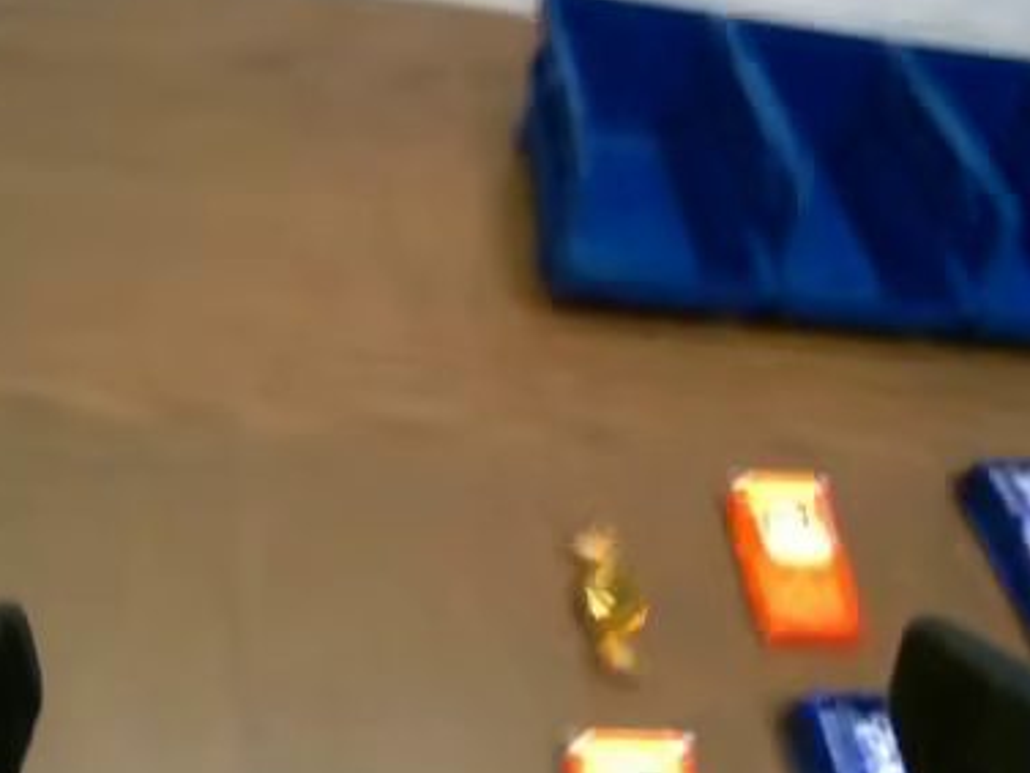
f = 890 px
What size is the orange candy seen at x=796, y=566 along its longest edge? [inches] That's around 2.7 inches.
